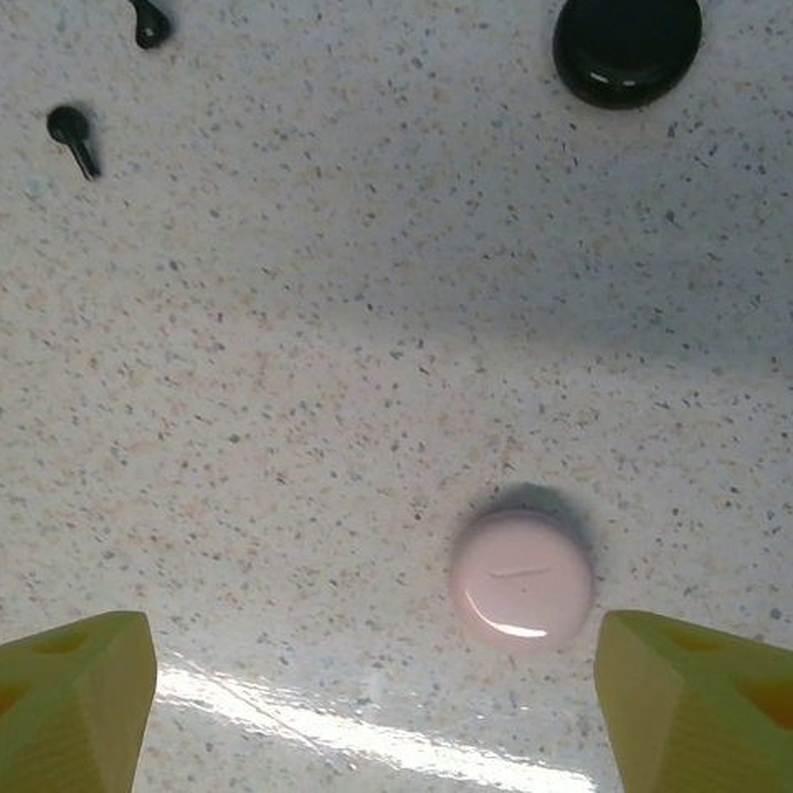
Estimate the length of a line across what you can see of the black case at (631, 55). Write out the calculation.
True size ≈ 4.7 cm
Endpoints: (554, 55), (696, 55)
Size in pixels = 696 - 554 = 142 px
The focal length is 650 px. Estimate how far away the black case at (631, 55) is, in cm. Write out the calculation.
Distance = focal length × true size / size in pixels = 650 × 4.7 / 142 = 21.5 cm
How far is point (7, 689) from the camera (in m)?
0.070
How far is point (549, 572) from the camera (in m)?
0.213
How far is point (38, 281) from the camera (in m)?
0.269
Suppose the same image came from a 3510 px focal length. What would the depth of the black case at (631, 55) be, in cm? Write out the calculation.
Distance = focal length × true size / size in pixels = 3510 × 4.7 / 142 = 116.2 cm
